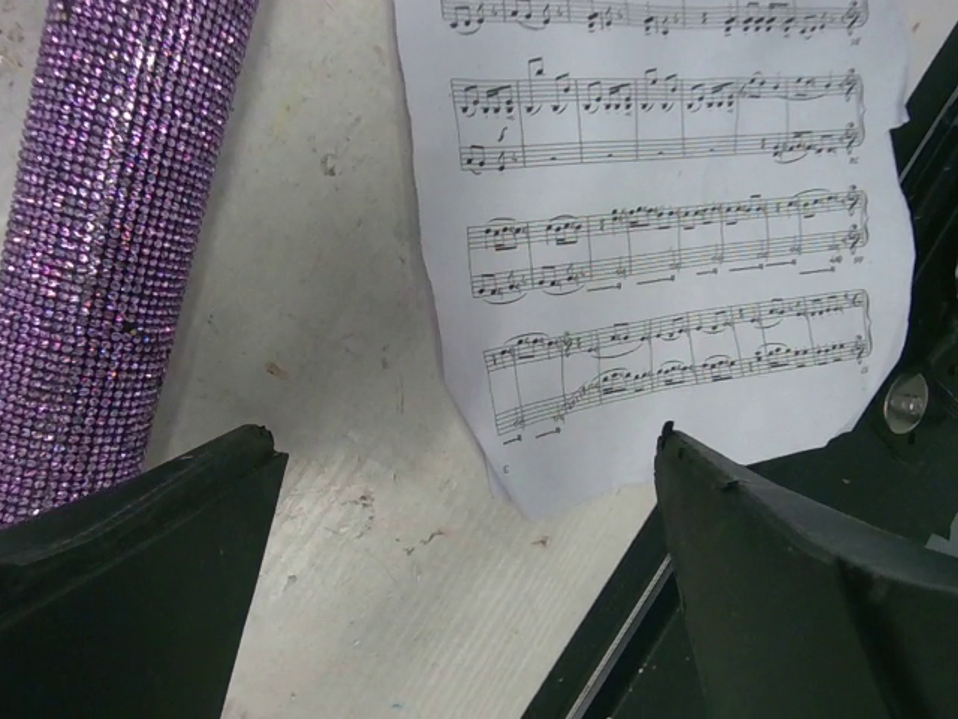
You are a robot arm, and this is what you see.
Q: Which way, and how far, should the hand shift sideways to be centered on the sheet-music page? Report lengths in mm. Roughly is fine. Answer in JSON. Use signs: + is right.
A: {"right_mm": 70}
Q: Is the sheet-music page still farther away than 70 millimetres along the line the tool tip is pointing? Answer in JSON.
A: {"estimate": true}
